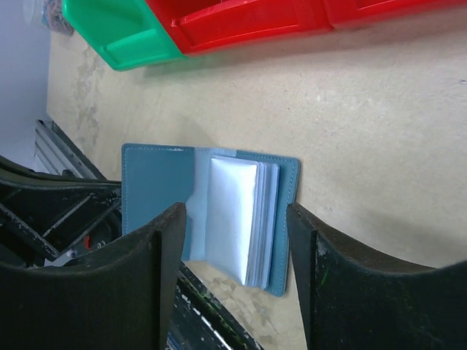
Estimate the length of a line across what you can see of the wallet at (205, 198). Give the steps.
Actual size: about 10.0 cm
Edge pixels: (198, 259), (212, 148)
Size in the image = sqrt((212 - 198)^2 + (259 - 148)^2) = 112 px
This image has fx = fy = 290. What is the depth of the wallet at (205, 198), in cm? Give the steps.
Distance = focal length * actual size / size in the image = 290 * 10.0 / 112 = 25.9 cm
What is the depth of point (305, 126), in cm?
19.2
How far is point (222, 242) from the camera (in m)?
0.229
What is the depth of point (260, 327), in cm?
23.2
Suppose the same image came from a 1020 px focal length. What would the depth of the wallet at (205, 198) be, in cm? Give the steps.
Distance = focal length * actual size / size in the image = 1020 * 10.0 / 112 = 91.1 cm
